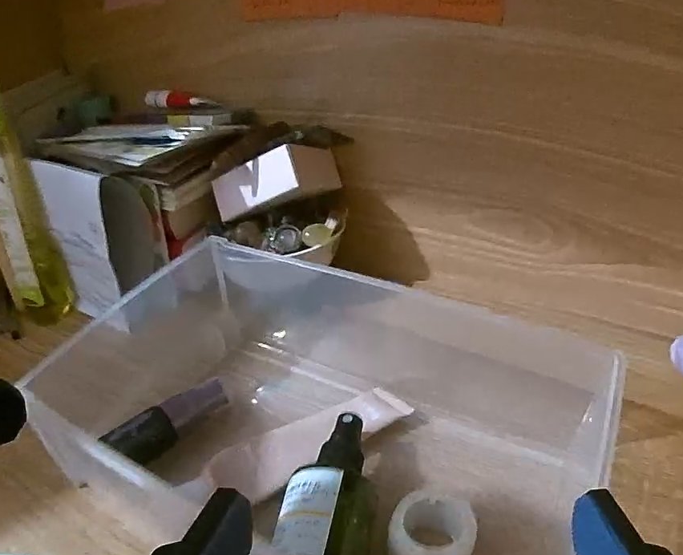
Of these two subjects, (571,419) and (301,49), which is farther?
(301,49)

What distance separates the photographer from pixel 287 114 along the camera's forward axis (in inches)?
15.57

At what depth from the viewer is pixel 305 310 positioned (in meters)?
0.301

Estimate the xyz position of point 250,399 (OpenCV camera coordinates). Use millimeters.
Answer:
(-57, 74, 296)

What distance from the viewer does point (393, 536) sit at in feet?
0.603

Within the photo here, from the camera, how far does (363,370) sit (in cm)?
29.9

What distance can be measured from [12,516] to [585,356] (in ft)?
1.096

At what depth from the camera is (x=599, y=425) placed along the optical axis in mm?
182

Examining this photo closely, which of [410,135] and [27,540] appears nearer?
[27,540]

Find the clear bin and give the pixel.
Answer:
(604, 415)

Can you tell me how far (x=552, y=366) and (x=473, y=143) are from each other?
179 mm

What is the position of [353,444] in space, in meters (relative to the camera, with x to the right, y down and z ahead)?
(0.005, 0.080, 0.227)

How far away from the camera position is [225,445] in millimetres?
265

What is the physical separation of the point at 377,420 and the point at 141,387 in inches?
5.56

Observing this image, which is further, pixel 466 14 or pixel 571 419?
pixel 466 14

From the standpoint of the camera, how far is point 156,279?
0.278m

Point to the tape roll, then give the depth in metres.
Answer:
[432, 535], 0.196 metres

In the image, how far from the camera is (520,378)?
0.242 m

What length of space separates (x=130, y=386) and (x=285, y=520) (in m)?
0.137
